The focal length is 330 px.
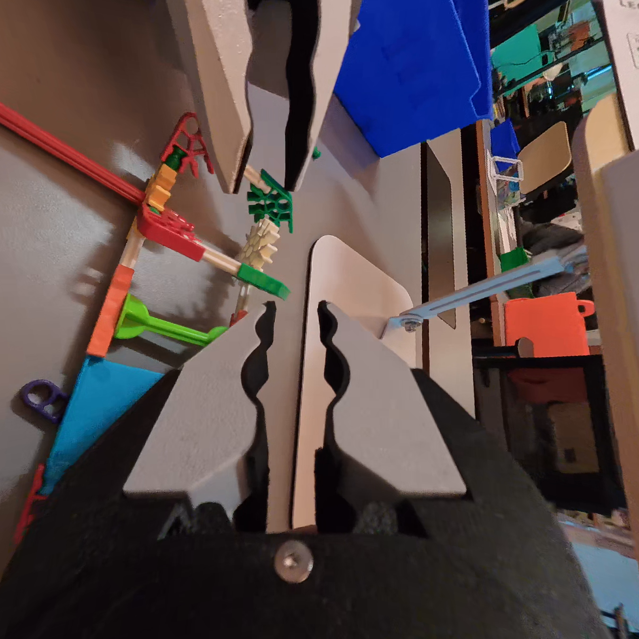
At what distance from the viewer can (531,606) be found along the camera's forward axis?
0.048 meters

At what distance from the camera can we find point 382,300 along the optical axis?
0.310 meters

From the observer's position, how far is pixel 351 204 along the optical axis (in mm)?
299

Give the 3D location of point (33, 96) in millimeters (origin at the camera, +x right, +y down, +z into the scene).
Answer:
(-111, -86, 123)

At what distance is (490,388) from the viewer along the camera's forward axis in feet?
4.017

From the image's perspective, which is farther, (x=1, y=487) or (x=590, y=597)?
(x=1, y=487)

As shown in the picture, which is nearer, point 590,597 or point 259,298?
point 590,597

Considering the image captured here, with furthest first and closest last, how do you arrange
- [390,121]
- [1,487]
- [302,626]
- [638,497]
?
[390,121]
[638,497]
[1,487]
[302,626]

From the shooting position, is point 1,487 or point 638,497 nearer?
point 1,487

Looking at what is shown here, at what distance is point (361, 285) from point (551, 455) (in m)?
1.130

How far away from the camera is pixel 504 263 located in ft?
5.775

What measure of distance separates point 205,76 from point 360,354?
4.31 inches

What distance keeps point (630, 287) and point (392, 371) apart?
13.3cm

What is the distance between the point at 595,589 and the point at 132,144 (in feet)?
19.115

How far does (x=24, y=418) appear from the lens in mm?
104

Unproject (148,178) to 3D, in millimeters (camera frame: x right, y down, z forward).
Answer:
(-82, -67, 154)

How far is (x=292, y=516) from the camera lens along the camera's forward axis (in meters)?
0.185

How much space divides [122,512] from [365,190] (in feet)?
1.061

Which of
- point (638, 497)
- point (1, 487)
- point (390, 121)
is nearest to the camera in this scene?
point (1, 487)

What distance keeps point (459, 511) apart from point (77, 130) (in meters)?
0.185

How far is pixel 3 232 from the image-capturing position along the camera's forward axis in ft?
0.357

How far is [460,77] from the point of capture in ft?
0.893

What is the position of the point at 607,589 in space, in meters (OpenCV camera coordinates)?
(3.277, 3.096, 3.813)
